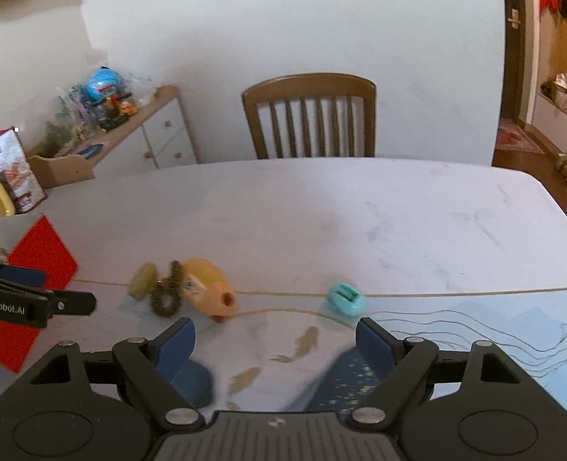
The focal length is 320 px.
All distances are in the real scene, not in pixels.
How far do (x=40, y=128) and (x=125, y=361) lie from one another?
3.414 feet

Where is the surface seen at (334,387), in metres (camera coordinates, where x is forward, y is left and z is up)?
(0.246, -0.044, -0.134)

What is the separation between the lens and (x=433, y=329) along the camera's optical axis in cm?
27.1

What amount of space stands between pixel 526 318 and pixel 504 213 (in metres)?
0.181

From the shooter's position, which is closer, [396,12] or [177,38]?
[396,12]

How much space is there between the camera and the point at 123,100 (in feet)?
3.109

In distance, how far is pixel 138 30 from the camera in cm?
97.0

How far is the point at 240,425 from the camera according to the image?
5.2cm

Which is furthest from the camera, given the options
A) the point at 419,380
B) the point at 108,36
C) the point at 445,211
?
the point at 108,36

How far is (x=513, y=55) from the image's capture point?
6.288ft

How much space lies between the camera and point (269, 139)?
3.742ft

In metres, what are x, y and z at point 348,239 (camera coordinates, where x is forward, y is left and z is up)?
(0.386, -0.080, -0.011)

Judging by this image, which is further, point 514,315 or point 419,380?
point 514,315

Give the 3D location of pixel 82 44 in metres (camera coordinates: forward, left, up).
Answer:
(0.942, 0.811, 0.777)

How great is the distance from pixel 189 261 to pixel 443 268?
0.280 metres

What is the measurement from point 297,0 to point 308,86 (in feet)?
1.064

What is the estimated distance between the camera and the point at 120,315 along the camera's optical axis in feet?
1.117

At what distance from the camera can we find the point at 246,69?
1060mm

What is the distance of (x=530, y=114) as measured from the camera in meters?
2.045

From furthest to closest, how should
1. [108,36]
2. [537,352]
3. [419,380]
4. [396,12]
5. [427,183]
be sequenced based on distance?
[108,36] → [396,12] → [427,183] → [537,352] → [419,380]

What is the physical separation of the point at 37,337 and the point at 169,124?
929 millimetres

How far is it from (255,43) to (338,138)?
0.458m

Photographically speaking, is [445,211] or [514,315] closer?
[514,315]
